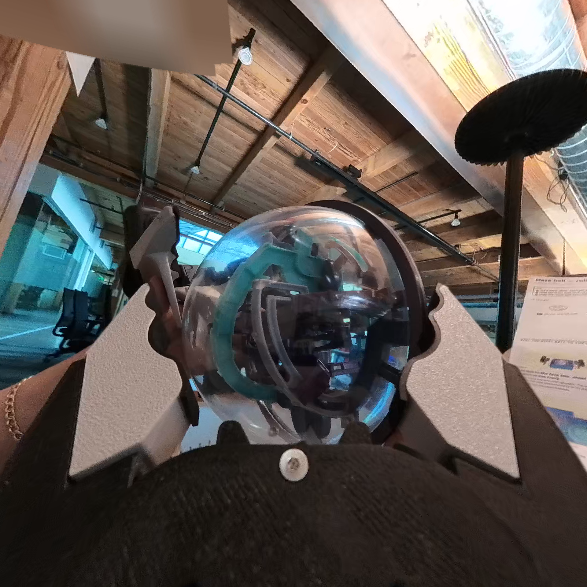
- What's the as-the-crow-flies distance from the spot at pixel x=493, y=50 to the spot at pixel x=172, y=134?
Options: 379 cm | 652 cm | 220 cm
- 379 cm
- What distance separates the spot at pixel x=172, y=134 from the camera?
Options: 952 cm | 225 cm | 589 cm | 364 cm
- 364 cm
- What is the depth value of the spot at pixel x=509, y=174?
Options: 402 cm | 151 cm | 247 cm | 93 cm
- 93 cm
- Tell me how far into the scene the spot at pixel x=241, y=155 sits, measured from the camera.
Options: 778 cm | 380 cm | 1594 cm | 3266 cm
- 380 cm
- Tell which is farther away: the spot at pixel x=89, y=113 or the spot at pixel x=418, y=26.
Options: the spot at pixel x=418, y=26 | the spot at pixel x=89, y=113
- the spot at pixel x=89, y=113
- Tell which is farther away: the spot at pixel x=493, y=50 or the spot at pixel x=96, y=91.
Options: the spot at pixel x=96, y=91 | the spot at pixel x=493, y=50
- the spot at pixel x=96, y=91
